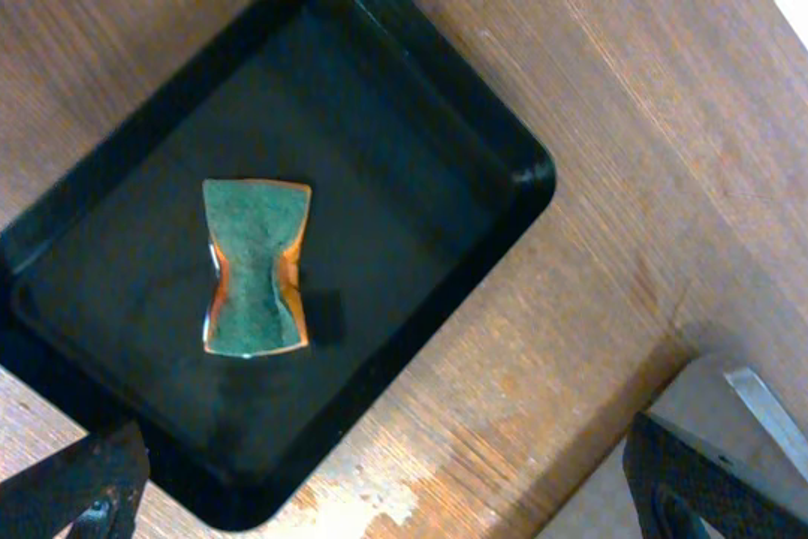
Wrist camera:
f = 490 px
the small black tray at 403,195 approach depth from fingertips (cm) = 22.2
the green sponge at 256,270 approach depth from fingertips (cm) = 15.8
required lateral move for the green sponge at 256,270 = left
the small black tray at 403,195 L-R distance from jaws (cm; positive means right) = +0.9
